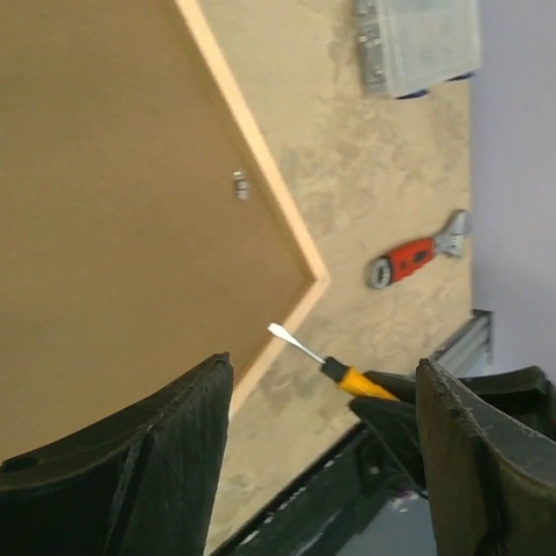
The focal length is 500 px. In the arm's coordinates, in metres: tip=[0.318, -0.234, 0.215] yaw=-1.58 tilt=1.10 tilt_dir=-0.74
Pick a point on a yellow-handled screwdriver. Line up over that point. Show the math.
Yellow-handled screwdriver: pixel (345, 375)
Where the gripper would land: (48, 302)
Offset right in the picture ≈ 0.147 m
Offset up in the picture ≈ -0.059 m
Picture right, in the arm's axes = (cos(yaw), sin(yaw)) = (cos(-1.58), sin(-1.58)) = (-0.009, -1.000)
Picture up, in the arm's axes = (-sin(yaw), cos(yaw)) = (1.000, -0.009)
Move = offset right * picture right + offset up * picture up = 0.147 * (-0.009, -1.000) + (-0.059) * (1.000, -0.009) = (-0.060, -0.146) m
Goal = tip + move = (0.318, -0.234) + (-0.060, -0.146) = (0.258, -0.380) m
Length of the move = sqrt((-0.060)^2 + (-0.146)^2) = 0.158 m
Already lined up (within 0.02 m)? 0.158 >= 0.02, so no
